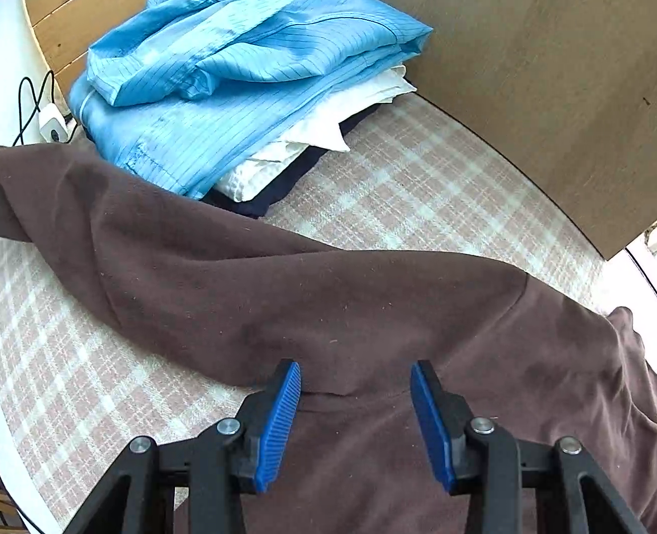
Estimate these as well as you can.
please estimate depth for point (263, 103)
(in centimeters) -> 16.9 centimeters
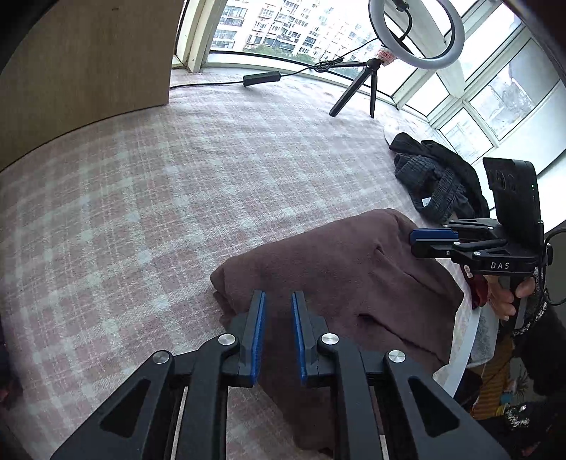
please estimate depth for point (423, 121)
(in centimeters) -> 102.5 centimeters
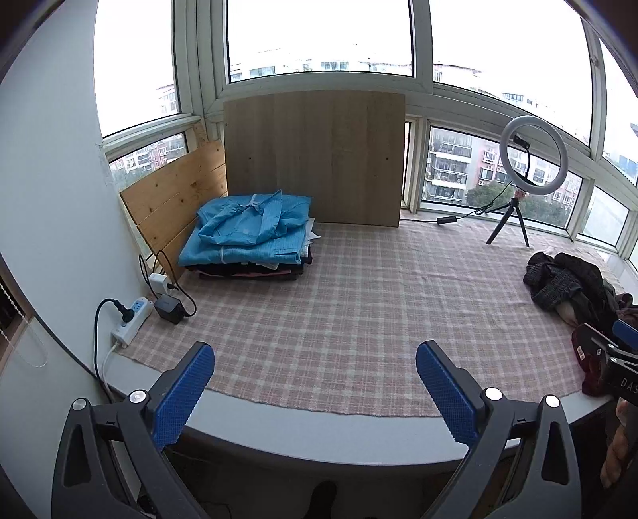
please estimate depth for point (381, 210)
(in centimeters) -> 68.3 centimeters
